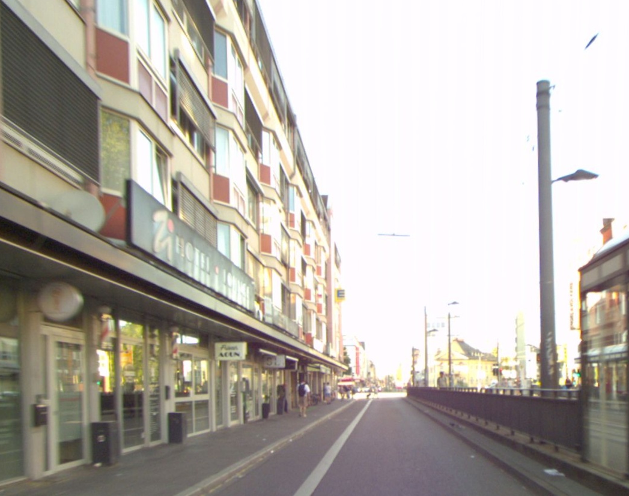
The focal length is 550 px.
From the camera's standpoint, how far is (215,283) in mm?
13891

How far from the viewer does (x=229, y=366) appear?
18.3 metres

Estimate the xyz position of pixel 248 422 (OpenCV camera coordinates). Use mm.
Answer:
(-2440, 6463, 19990)

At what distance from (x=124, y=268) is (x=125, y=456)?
4175 mm

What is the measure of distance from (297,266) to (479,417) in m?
18.8

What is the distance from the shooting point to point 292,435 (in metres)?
16.4

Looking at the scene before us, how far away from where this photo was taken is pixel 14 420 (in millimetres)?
7878

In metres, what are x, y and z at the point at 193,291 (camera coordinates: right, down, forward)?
(-2.45, 0.98, 12.00)

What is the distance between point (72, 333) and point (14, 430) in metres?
2.28

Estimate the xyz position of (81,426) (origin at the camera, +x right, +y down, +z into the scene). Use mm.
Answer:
(-3958, 3078, 9507)

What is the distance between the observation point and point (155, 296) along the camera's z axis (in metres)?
10.7

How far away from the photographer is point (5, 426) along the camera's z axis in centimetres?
804

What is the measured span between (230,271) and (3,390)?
312 inches

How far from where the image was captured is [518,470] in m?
7.77

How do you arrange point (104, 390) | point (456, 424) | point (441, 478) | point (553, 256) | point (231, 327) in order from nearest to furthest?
point (441, 478) < point (553, 256) < point (104, 390) < point (231, 327) < point (456, 424)

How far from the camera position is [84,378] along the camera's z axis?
976 centimetres

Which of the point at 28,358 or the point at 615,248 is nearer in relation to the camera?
the point at 615,248

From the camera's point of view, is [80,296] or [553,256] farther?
[80,296]

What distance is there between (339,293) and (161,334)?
4128 cm

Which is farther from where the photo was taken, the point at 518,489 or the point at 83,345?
the point at 83,345

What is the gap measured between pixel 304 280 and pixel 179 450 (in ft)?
82.0

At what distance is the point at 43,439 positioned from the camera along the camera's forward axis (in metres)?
8.50

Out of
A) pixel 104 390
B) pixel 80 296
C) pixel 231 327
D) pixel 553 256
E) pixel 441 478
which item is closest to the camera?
pixel 441 478
